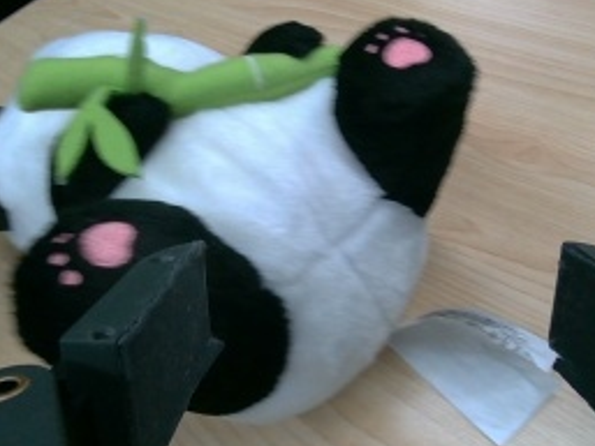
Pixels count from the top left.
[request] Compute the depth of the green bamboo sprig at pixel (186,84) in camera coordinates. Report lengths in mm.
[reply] 178
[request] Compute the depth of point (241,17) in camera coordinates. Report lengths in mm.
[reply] 426
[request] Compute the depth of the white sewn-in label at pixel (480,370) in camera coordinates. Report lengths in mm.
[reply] 205
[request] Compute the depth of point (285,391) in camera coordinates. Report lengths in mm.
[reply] 169
